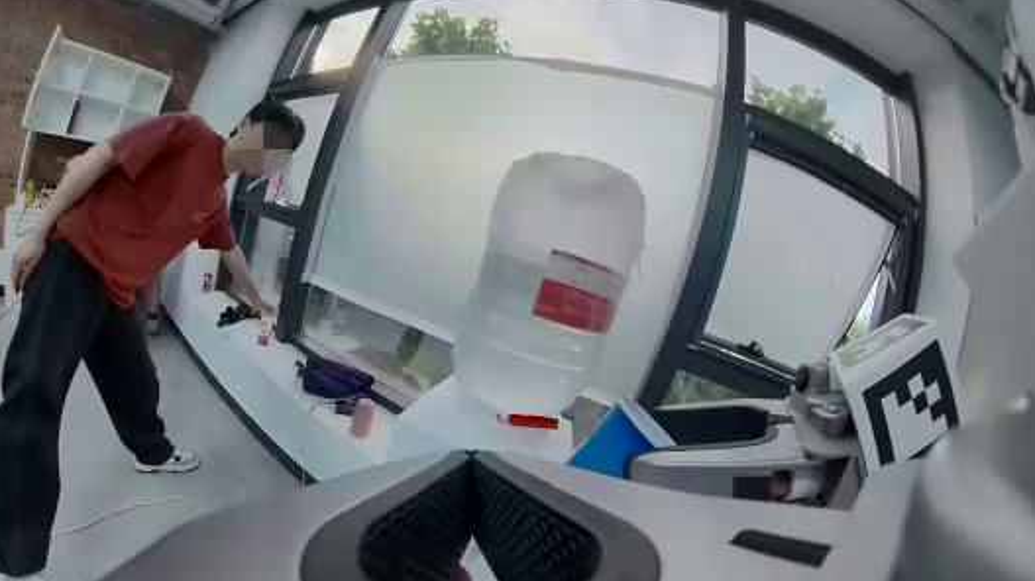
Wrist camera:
the bottle at 566,218 width estimate - 224 mm.
distance camera to the bottle at 566,218 - 403 mm.
